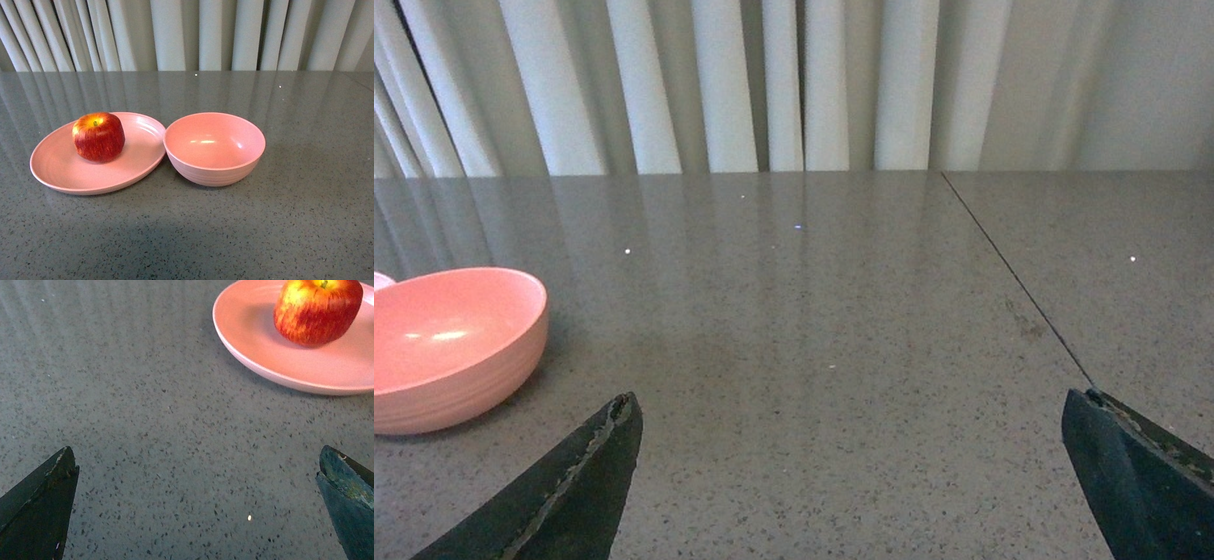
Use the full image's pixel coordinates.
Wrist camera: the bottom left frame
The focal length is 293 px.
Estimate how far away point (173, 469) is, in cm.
20.9
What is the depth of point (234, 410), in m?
0.243
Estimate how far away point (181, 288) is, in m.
0.397
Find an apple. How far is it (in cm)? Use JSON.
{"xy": [316, 305], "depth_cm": 24.5}
